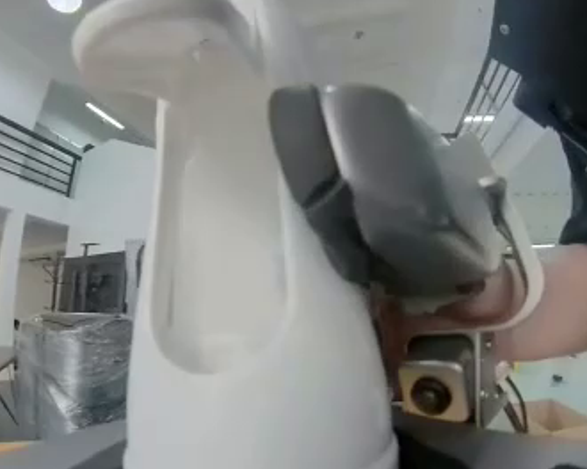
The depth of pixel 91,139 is 5.66 meters.
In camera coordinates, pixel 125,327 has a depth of 1.28 meters.
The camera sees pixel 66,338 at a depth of 1.00 meters.
